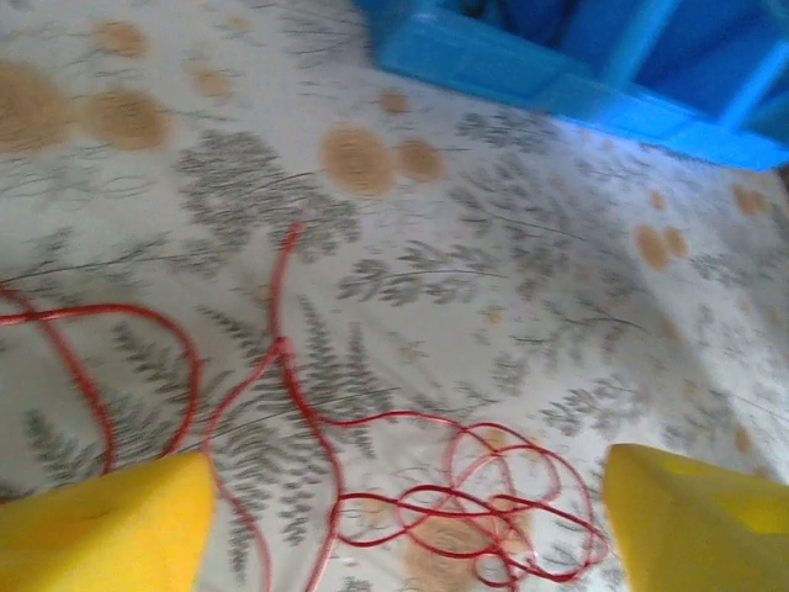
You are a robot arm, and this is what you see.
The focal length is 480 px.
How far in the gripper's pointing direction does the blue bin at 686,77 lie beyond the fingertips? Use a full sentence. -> Looking down the gripper's axis, the fingertips are behind the blue bin at 686,77 by 14.6 in.
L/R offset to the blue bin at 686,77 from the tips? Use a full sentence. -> The sideways correction needed to align the end effector with the blue bin at 686,77 is 9.4 in right.
